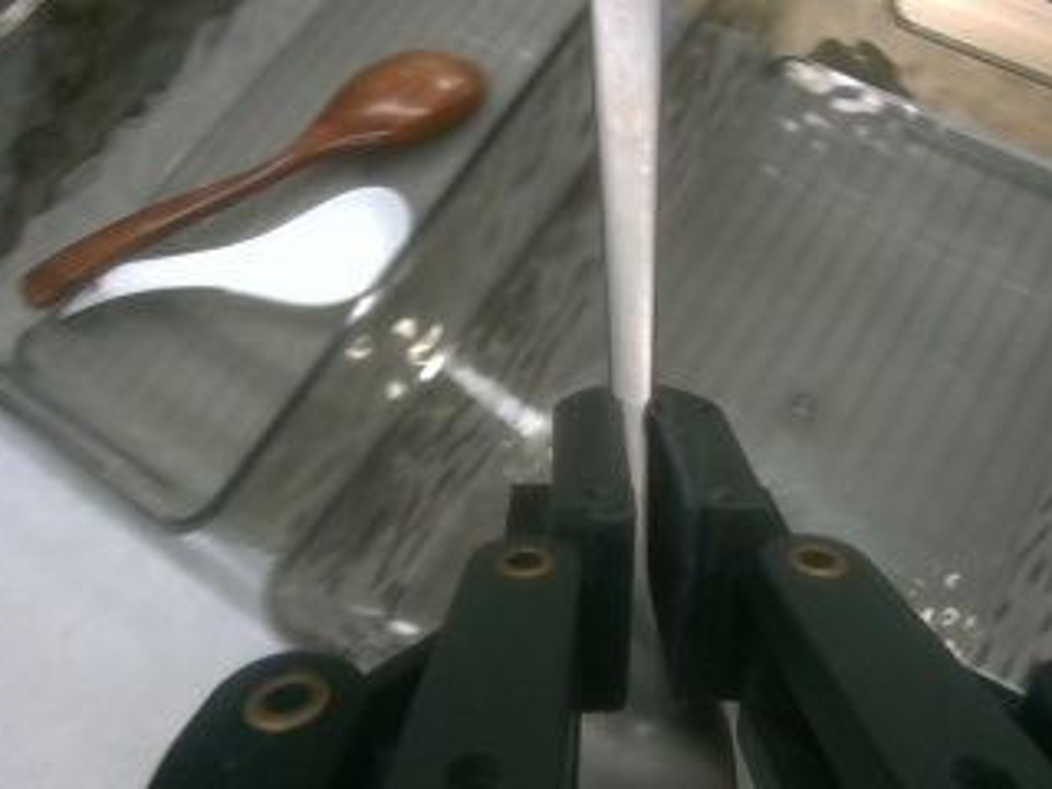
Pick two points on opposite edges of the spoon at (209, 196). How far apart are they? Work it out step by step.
Actual size ≈ 17.7 cm
Opposite edges: (24, 289), (471, 66)
Size in pixels = √((471 - 24)² + (289 - 66)²) = 500 px
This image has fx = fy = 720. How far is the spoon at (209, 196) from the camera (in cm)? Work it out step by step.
Distance = focal length × actual size / size in pixels = 720 × 17.7 / 500 = 25.5 cm
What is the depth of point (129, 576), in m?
0.229
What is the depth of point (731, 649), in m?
0.075
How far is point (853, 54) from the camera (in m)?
0.266
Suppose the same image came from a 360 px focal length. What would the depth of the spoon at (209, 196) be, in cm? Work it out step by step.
Distance = focal length × actual size / size in pixels = 360 × 17.7 / 500 = 12.7 cm
